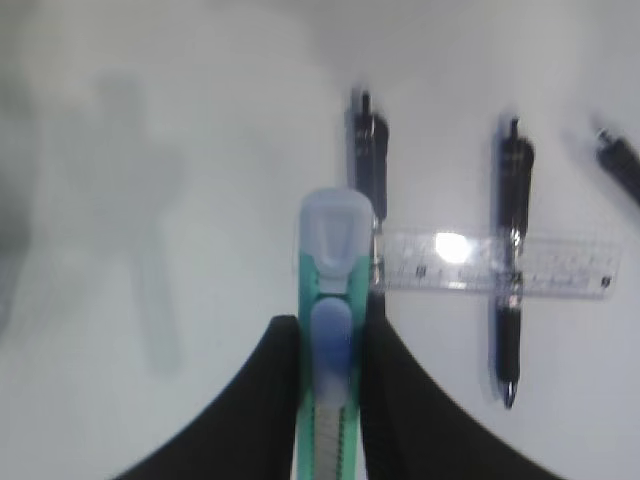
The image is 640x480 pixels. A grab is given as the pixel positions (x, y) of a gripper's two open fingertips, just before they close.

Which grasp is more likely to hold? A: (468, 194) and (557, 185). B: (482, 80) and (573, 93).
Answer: A

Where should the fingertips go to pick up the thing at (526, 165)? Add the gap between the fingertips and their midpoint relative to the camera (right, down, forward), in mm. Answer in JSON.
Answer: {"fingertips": [[480, 184], [547, 182]], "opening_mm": 35, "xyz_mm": [97, -20, 247]}

